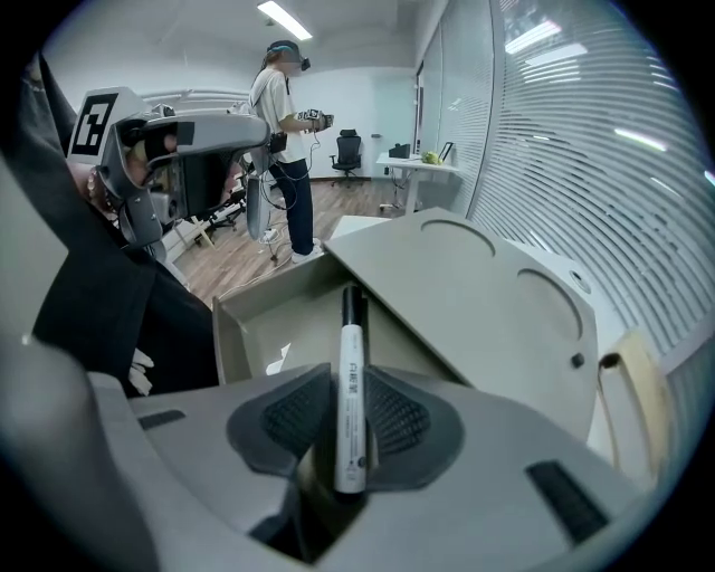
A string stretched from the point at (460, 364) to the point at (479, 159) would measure 1.21 m.
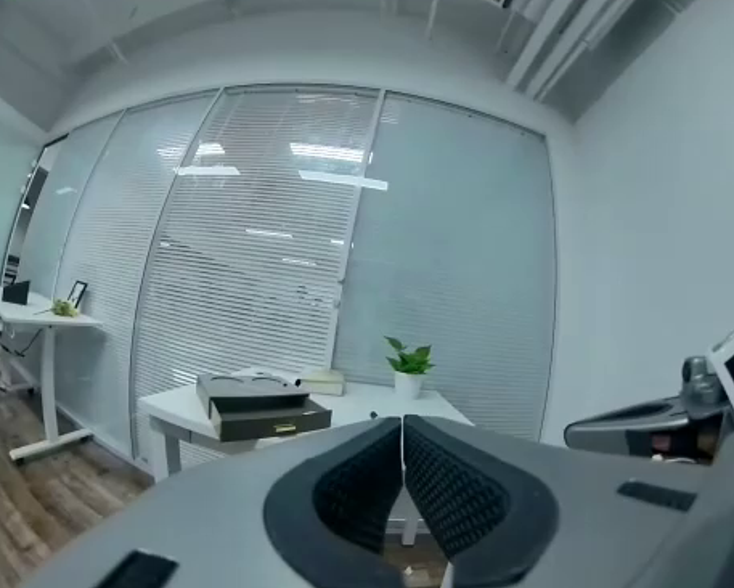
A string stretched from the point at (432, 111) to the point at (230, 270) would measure 1.43 m.
